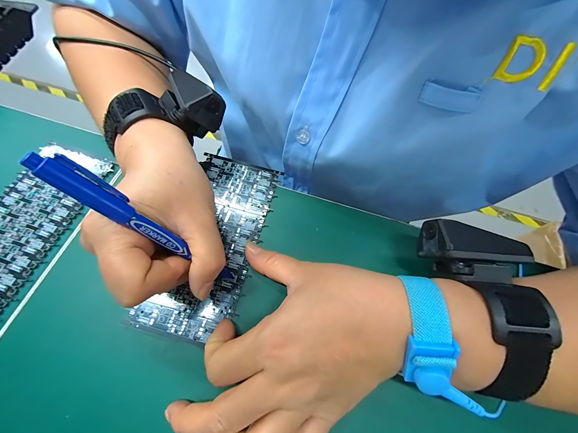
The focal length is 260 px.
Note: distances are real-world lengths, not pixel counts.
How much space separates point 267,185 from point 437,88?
0.153m

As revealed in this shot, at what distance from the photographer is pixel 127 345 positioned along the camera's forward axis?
194 mm

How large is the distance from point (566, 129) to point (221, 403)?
27.1cm

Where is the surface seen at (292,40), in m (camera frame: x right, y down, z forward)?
(0.003, -0.121, 0.178)

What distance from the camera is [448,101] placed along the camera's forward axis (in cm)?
15.8

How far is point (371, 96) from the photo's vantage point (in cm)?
17.7

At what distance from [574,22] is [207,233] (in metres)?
0.220

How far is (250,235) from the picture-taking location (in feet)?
0.751

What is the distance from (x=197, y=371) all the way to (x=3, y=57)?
1.380ft

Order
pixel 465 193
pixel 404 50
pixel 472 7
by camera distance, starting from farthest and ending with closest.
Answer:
pixel 465 193 → pixel 404 50 → pixel 472 7

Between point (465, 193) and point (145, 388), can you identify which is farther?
point (465, 193)

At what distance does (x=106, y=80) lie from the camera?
23.6cm

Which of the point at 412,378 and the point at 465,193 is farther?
the point at 465,193

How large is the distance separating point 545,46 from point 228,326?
247 mm

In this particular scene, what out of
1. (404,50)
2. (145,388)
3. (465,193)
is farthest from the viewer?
(465,193)

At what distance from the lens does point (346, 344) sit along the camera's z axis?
14.6 cm

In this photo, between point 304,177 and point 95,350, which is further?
point 304,177

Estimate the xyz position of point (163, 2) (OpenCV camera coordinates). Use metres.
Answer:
(-0.108, -0.184, 0.222)

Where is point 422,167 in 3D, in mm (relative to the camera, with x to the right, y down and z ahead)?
(100, -37, 193)

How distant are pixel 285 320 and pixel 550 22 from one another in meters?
0.208

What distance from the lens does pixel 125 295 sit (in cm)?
13.3

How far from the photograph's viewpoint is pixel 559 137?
0.171m

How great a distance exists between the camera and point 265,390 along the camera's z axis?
0.480 feet
